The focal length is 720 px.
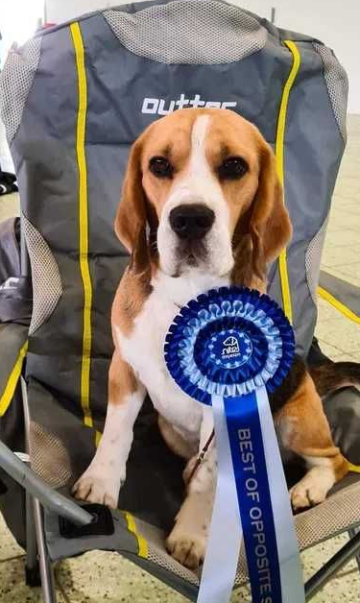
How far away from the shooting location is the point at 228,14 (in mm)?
1086

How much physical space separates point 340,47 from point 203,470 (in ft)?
28.0

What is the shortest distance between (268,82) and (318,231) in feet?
0.82

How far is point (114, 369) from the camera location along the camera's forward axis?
1066 millimetres

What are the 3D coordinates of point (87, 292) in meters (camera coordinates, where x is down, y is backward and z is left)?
(-0.01, -1.12, 0.14)

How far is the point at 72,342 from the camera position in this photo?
1.13 m

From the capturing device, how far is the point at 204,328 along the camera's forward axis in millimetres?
851

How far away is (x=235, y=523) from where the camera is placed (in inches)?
32.4

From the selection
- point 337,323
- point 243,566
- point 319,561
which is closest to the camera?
point 243,566

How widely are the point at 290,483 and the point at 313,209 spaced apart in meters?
0.43

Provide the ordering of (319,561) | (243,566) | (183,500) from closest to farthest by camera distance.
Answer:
(243,566), (183,500), (319,561)

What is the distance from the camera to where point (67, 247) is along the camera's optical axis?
3.61 feet

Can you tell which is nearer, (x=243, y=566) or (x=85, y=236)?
(x=243, y=566)

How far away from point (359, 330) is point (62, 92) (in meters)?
1.54

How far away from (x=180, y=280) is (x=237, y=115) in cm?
25

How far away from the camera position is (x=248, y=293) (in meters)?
0.87

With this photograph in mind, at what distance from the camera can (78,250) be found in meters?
1.10

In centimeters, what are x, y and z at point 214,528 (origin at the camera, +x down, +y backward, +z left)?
(26, -82, -4)

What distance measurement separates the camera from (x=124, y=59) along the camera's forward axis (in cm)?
106

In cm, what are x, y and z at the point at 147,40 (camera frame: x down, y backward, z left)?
(-39, -106, 5)

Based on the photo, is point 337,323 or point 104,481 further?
point 337,323

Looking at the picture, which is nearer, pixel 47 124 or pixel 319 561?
pixel 47 124

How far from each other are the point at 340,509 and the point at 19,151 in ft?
2.18
